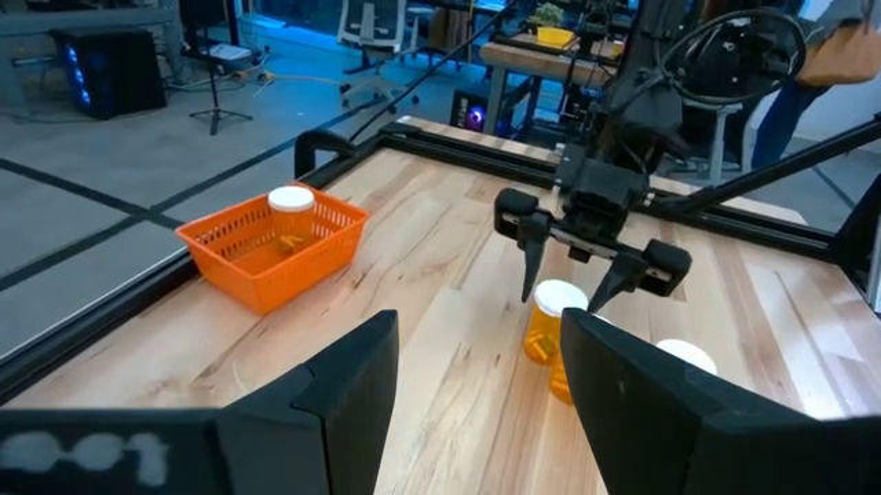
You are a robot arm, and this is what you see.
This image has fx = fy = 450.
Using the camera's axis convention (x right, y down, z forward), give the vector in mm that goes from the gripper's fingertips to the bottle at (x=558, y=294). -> (87, 17, 271)
